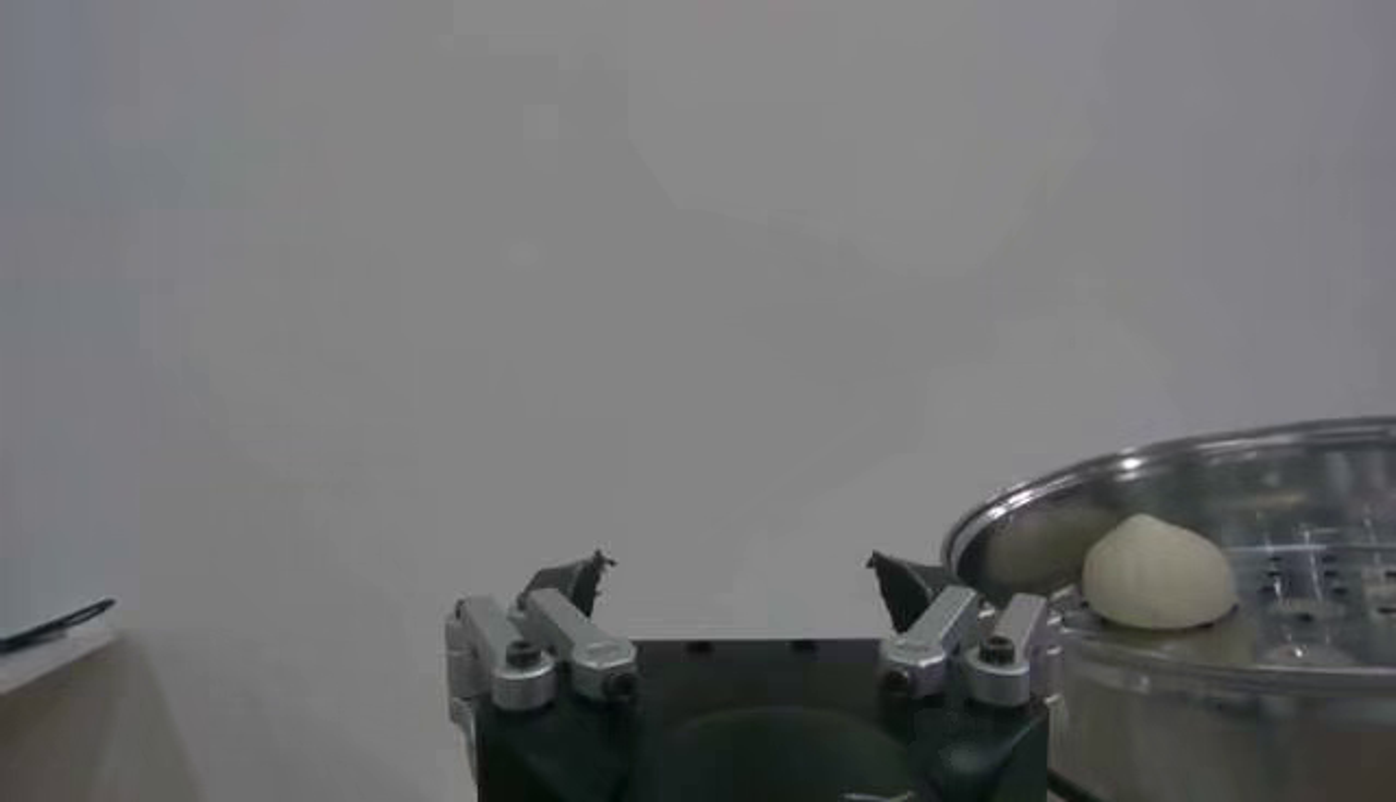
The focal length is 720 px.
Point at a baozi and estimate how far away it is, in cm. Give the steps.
Pixel: (1159, 569)
Opposite edges: (1160, 519), (1160, 630)
Size in pixels = 630 − 519 = 111 px
Actual size ≈ 6.1 cm
Distance = focal length × actual size / size in pixels = 720 × 6.1 / 111 = 39.6 cm
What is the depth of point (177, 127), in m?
0.591
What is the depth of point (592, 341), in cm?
62.1
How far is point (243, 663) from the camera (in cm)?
66.9
